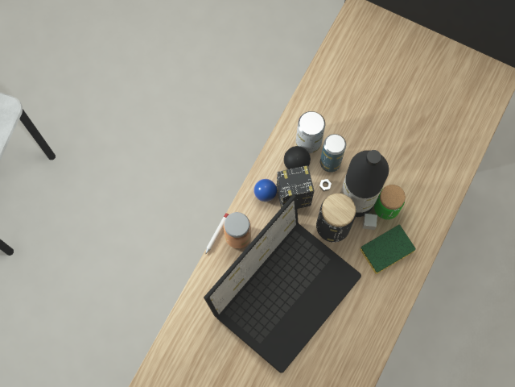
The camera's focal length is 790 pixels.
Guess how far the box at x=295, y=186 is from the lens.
1.83 m
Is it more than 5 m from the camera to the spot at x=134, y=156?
no
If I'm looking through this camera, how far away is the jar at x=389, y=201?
1.85 m
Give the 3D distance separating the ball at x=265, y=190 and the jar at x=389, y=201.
0.30 m
